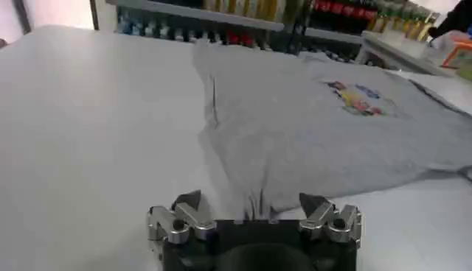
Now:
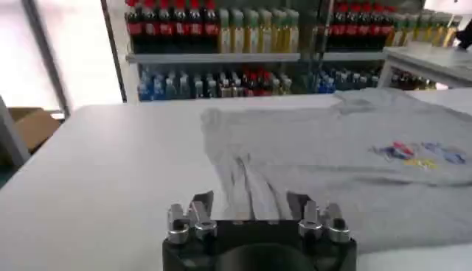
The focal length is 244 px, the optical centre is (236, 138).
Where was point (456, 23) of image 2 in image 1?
[433, 20]
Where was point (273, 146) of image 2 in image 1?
[232, 87]
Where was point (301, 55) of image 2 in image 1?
[285, 26]
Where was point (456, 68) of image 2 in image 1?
[421, 59]
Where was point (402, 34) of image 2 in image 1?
[383, 22]
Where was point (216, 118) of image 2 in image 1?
[184, 58]
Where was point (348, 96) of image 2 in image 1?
[314, 61]
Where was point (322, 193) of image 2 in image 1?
[264, 125]
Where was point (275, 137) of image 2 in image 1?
[236, 80]
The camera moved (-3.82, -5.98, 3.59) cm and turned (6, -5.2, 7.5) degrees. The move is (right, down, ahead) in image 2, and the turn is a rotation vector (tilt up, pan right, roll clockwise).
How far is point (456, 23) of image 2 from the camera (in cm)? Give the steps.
In image 1: (433, 20)
Lens distortion: small
Without the rotation = (433, 20) rotated by (-6, 5.2, -7.5) degrees = (444, 16)
Shift in x = 444 − 456 = -12 px
Pixels from centre = 444 − 236 = 208 px
Depth = (focal length × move right − pixels from centre × move ahead) ÷ shift = (244 × (-3.82) − 208 × 3.59) ÷ (-12) = (-932.08 − 746.72) ÷ (-12) = -1678.8 ÷ (-12) = 139.9 cm
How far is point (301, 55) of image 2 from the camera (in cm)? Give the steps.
In image 1: (285, 26)
Lens distortion: small
Without the rotation = (285, 26) rotated by (-6, 5.2, -7.5) degrees = (293, 47)
Shift in x = 293 − 301 = -8 px, too small to triangulate
Depth by eye ≈ 129.7 cm
